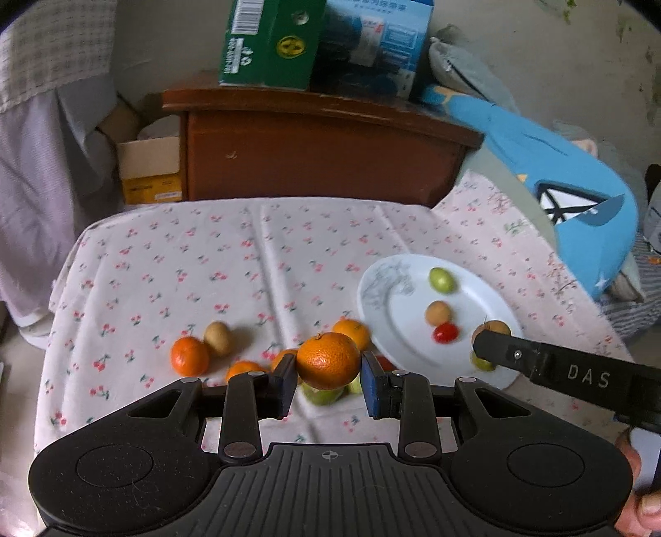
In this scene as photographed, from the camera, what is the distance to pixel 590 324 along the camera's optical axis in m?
0.297

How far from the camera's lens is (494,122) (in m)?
0.412

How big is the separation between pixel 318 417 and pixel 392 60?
0.646 metres

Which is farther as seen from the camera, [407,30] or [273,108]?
[407,30]

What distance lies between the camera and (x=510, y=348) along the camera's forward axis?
0.492 feet

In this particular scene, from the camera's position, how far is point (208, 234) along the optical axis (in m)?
0.362

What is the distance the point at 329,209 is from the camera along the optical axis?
17.88 inches

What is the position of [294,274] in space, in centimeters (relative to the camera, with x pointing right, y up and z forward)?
(-4.1, 1.2, 34.0)

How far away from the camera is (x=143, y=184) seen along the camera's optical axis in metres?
0.485

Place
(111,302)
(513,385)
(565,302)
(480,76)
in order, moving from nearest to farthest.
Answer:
1. (111,302)
2. (513,385)
3. (565,302)
4. (480,76)

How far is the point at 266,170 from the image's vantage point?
417 millimetres

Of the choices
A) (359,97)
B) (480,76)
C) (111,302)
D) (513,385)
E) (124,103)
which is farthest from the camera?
(124,103)

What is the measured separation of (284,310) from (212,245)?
13.2 cm

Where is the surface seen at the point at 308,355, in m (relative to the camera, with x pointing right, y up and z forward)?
(-0.011, -0.033, 0.143)

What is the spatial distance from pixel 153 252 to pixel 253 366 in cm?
20.6

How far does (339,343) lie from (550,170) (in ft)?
1.324

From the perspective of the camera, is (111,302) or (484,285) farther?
(484,285)

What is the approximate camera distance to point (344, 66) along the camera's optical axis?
53.0cm

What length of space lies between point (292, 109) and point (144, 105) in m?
0.541

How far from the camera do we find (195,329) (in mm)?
261

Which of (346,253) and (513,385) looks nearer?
(513,385)

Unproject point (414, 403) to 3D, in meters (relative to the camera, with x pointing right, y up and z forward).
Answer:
(0.024, -0.034, 0.082)
